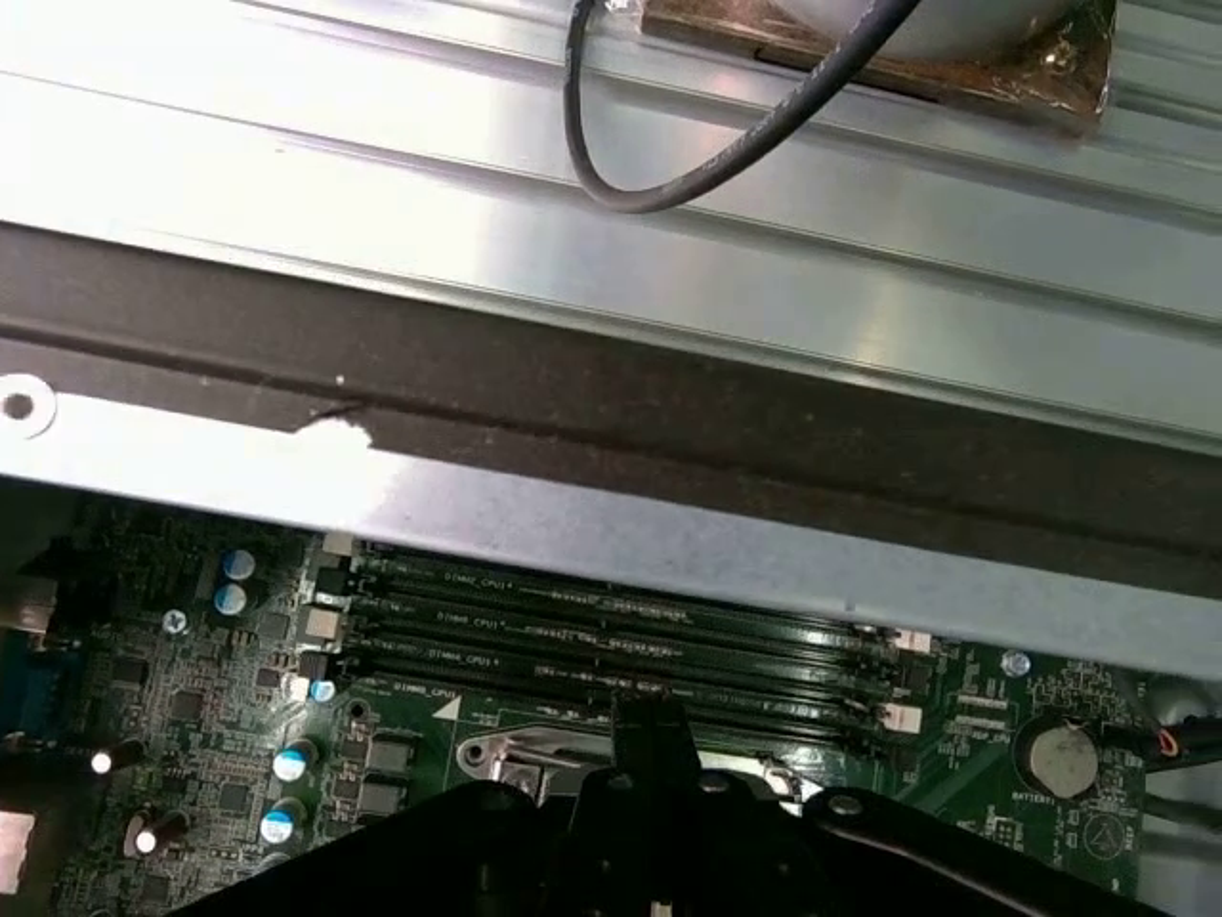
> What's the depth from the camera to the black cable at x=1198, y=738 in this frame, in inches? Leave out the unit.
9.0
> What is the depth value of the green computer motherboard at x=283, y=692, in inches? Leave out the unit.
7.8
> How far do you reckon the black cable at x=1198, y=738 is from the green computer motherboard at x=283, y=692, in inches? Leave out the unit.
10.6
